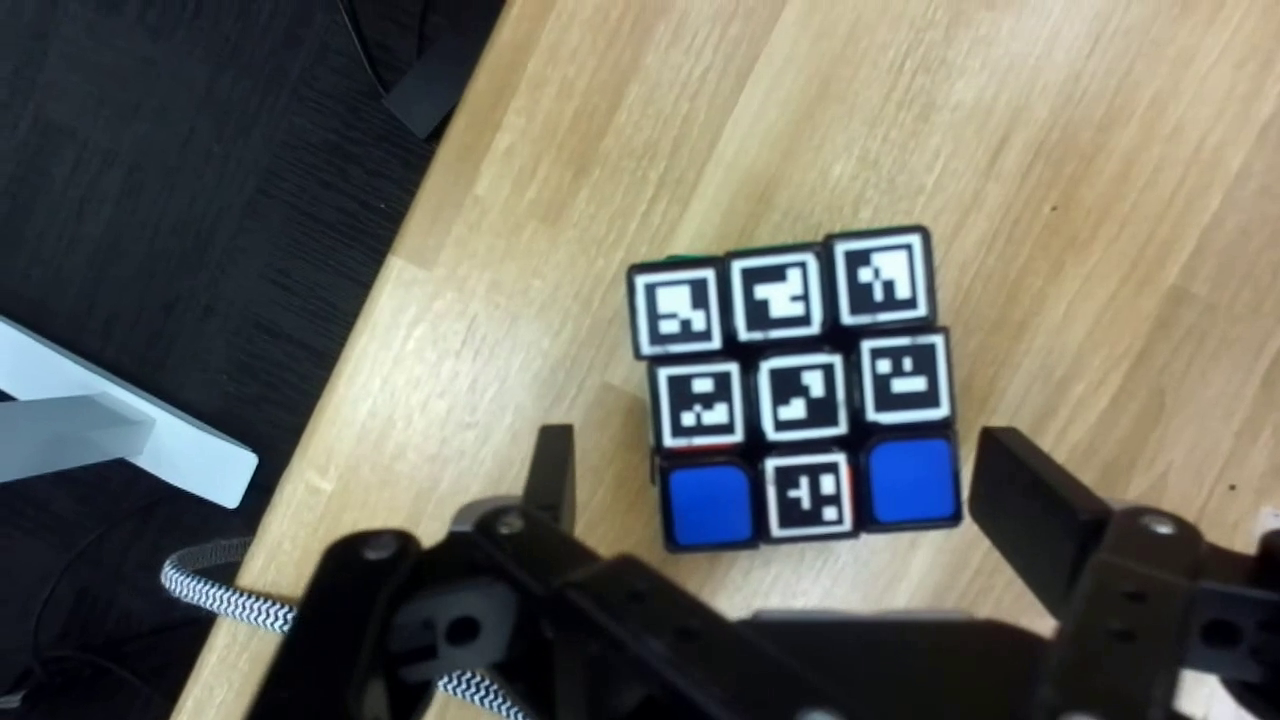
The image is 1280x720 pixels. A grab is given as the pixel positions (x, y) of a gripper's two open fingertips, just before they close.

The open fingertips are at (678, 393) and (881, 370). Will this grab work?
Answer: No

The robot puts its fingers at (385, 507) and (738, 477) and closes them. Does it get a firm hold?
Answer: No

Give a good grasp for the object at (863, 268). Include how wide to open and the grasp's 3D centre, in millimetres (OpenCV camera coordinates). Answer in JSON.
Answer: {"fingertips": [[602, 406], [963, 356]], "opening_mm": 79, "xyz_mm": [30, 4, 161]}

